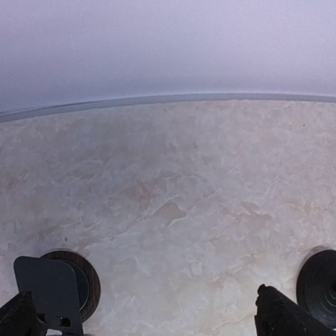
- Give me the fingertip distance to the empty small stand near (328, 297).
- roughly 30.3 cm
